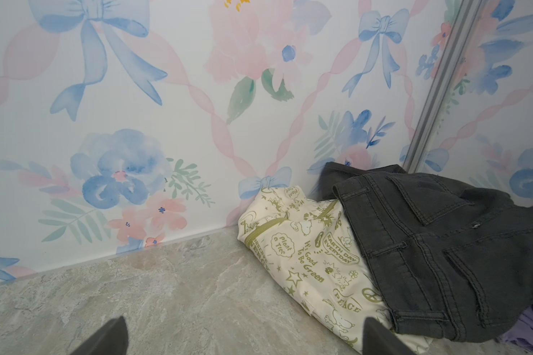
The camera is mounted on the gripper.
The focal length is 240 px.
Is the robot hand farther left than the cloth at (294, 232)? Answer yes or no.
Yes.
Look at the cloth at (294, 232): is the dark grey denim garment at (462, 253) to its left or its right in the photo?
right
With a forward move of 10 cm, do the fingertips end up short of where they'd be level with the dark grey denim garment at (462, 253)? Answer yes or no.
Yes.
